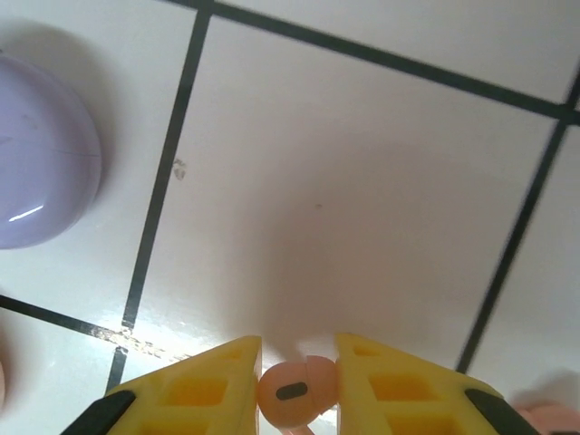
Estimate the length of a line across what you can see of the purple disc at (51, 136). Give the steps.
Physical size ≈ 4.1 cm
Edge pixels: (51, 77), (51, 238)
Apparent size = 238 − 77 = 161 px
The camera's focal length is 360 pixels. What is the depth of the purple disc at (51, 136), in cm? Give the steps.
Distance from the camera = focal length × physical size ÷ apparent size = 360 × 4.1 ÷ 161 = 9.2 cm
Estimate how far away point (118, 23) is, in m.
0.096
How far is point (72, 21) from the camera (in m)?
0.097
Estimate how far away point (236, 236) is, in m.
0.103
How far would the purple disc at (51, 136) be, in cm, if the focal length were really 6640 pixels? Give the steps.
Distance from the camera = focal length × physical size ÷ apparent size = 6640 × 4.1 ÷ 161 = 169.1 cm
